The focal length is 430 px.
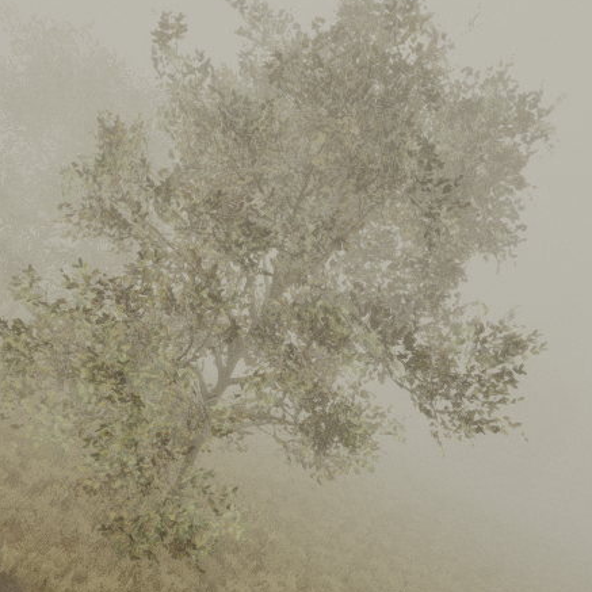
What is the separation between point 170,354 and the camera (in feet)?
21.3

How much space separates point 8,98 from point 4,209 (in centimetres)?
425

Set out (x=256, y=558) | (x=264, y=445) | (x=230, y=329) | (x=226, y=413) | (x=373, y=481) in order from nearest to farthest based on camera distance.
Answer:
(x=226, y=413) < (x=230, y=329) < (x=256, y=558) < (x=264, y=445) < (x=373, y=481)

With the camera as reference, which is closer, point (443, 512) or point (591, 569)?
point (443, 512)

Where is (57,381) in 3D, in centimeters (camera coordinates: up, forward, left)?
(-179, 864, 493)

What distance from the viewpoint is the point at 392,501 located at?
69.6 ft

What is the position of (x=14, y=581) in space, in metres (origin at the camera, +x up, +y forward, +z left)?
(-4.25, 5.97, 4.18)

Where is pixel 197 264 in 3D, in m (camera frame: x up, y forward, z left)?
(0.43, 6.33, 1.46)

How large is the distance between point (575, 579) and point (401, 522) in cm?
1630

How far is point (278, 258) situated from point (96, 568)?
6.14 metres

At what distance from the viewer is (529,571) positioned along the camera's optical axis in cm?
2165

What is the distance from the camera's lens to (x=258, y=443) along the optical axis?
64.9 feet

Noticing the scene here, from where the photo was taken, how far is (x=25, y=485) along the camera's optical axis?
803cm

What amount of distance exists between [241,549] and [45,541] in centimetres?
396

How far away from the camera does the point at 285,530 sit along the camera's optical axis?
1140 cm

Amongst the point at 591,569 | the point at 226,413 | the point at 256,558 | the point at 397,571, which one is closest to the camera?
the point at 226,413

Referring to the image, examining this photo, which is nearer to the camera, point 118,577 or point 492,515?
point 118,577

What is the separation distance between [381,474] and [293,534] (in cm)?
1798

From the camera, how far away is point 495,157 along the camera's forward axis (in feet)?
28.9

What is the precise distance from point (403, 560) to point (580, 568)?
26.5 metres

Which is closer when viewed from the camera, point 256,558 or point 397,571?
point 256,558

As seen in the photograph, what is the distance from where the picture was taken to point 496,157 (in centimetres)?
881
